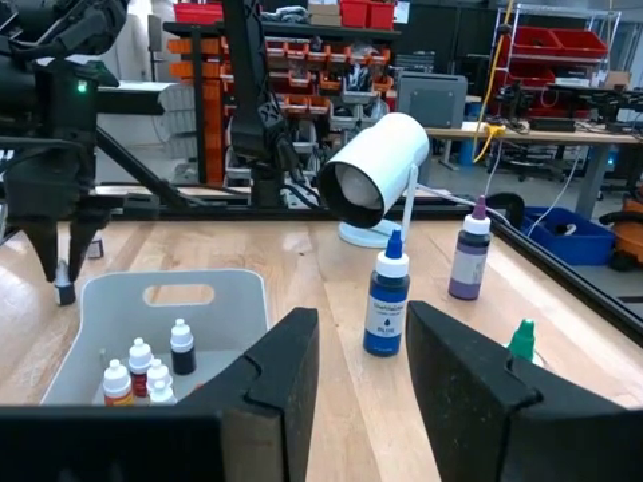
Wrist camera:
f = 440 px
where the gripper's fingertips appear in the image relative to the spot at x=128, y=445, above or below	above
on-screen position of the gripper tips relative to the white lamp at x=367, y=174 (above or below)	below
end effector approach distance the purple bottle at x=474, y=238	33 centimeters
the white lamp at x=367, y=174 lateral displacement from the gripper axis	4 centimeters to the right
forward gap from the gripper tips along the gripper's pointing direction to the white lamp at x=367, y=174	41 centimeters
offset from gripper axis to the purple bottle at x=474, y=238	15 centimeters to the right and 10 centimeters down
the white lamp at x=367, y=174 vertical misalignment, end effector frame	5 centimeters down
